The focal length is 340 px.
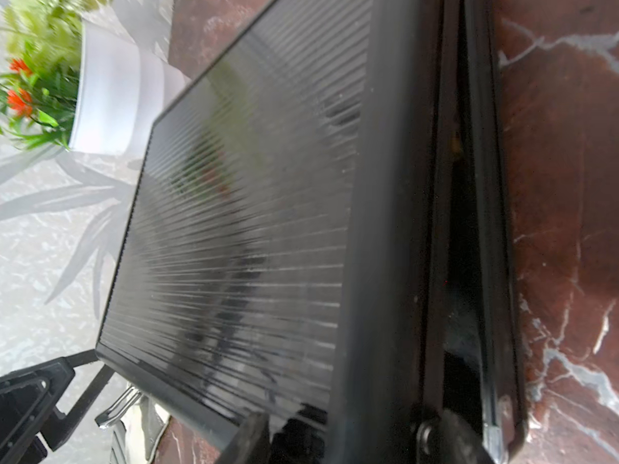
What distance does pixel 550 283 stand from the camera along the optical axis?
130mm

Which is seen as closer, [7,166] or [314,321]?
[314,321]

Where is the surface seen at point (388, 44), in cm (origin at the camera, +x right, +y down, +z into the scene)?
(2.6, -5.5, 10.7)

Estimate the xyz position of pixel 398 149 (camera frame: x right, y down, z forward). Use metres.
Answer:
(0.026, -0.022, 0.095)

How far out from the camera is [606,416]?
0.113m

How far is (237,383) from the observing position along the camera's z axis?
0.129 metres

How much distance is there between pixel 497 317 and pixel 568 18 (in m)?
0.118

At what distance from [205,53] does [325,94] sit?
0.358 metres

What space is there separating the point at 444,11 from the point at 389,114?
0.046m

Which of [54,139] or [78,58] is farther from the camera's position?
[54,139]

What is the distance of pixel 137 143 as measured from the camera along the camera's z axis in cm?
40.6

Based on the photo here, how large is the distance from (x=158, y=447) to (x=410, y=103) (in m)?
0.536

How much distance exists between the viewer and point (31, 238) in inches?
21.93

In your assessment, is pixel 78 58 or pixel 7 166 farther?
pixel 7 166

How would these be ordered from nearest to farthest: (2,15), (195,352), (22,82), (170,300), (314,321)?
(314,321) → (195,352) → (170,300) → (2,15) → (22,82)

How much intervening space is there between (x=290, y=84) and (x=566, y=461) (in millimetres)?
185

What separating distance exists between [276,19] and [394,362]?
7.13 inches

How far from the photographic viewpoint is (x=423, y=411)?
3.33 inches

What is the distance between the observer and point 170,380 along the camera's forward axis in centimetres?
17.7

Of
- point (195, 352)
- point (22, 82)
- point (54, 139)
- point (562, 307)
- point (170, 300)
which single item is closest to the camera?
point (562, 307)

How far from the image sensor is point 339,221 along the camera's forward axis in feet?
0.360

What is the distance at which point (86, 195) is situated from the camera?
58.4 centimetres

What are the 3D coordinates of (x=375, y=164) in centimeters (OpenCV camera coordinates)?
(1.9, -1.8, 9.8)
